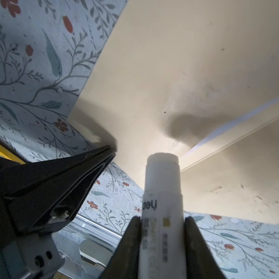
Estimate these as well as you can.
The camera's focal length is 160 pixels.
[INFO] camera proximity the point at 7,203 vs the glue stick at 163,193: glue stick at 163,193
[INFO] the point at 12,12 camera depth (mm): 131
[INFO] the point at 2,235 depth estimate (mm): 116
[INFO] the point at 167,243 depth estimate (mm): 75
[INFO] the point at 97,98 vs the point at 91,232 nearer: point at 97,98
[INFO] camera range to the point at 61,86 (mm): 151
